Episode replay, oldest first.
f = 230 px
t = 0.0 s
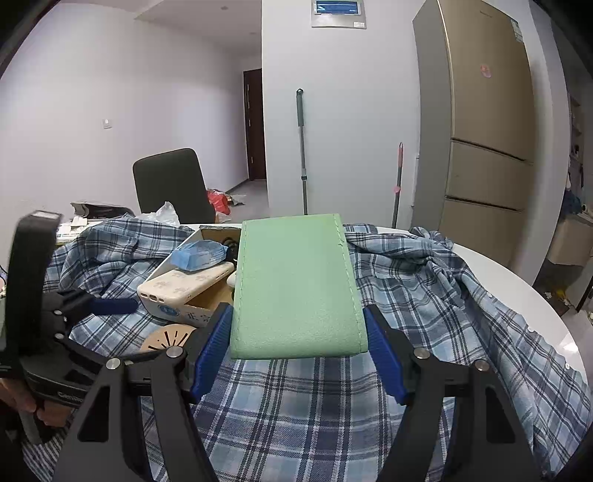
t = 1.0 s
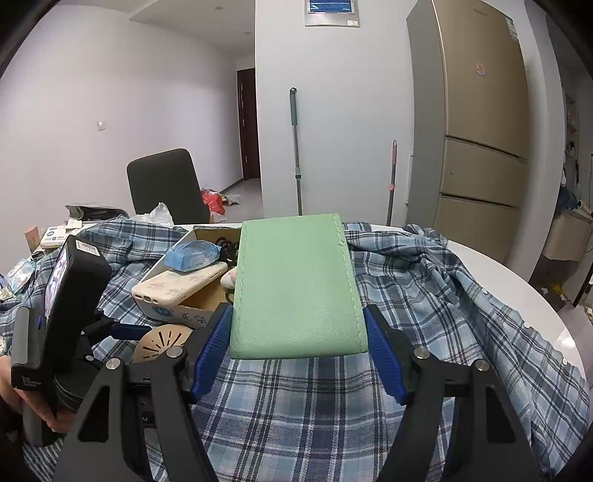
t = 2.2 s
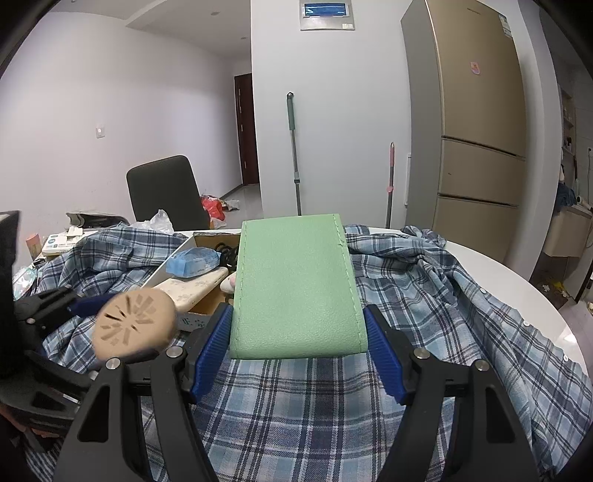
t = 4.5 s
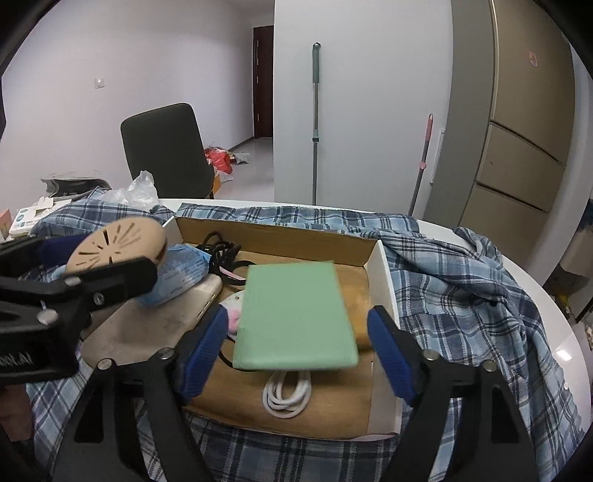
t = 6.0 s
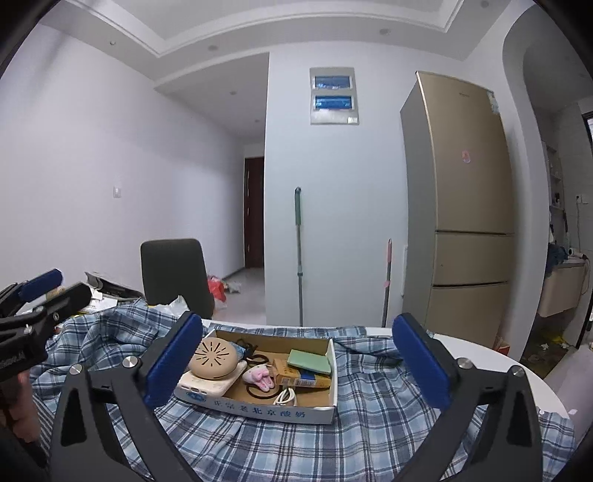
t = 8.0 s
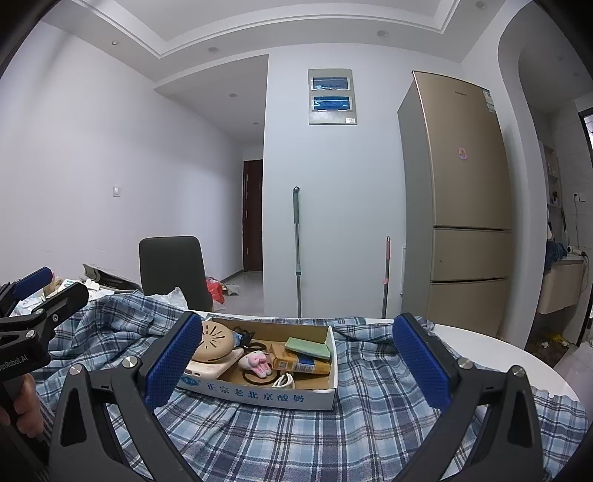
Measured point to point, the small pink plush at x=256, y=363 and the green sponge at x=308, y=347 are 3.4 in apart.
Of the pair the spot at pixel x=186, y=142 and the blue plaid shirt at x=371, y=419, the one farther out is the spot at pixel x=186, y=142.
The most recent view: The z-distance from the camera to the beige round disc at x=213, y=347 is 11.1 in.
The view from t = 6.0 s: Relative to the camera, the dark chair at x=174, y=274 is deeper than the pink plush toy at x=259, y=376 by 29.8 in.
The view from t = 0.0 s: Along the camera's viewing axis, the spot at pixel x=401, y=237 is 12.9 in out.
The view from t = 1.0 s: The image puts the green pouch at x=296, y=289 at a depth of 4.8 in.
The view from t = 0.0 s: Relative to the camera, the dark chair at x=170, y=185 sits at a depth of 38.2 in.
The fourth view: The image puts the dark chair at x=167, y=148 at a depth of 31.5 in.
